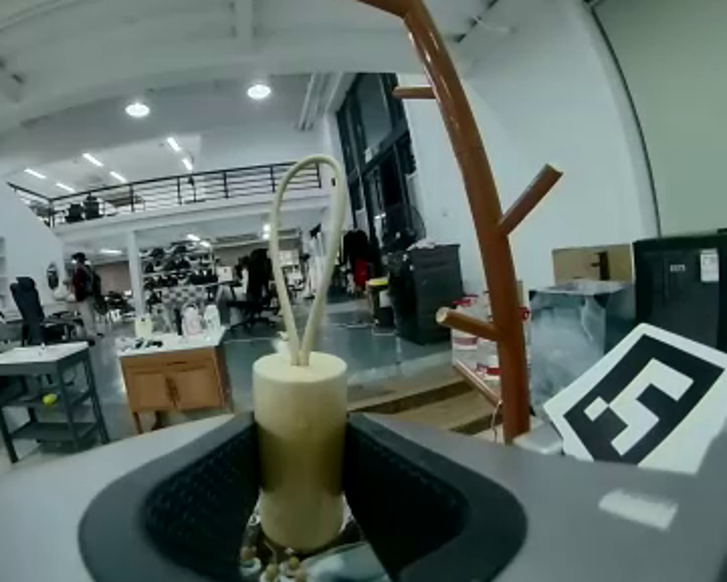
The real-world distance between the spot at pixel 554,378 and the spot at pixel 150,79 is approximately 3.2 m.
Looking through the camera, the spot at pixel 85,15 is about 0.9 m away.
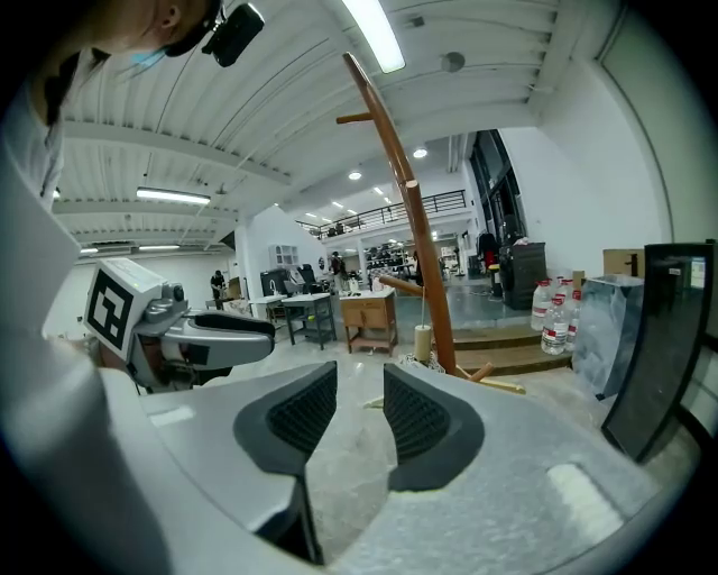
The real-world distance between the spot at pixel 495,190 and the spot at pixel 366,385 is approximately 5.2 m.
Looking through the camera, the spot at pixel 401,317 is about 2.6 m away.
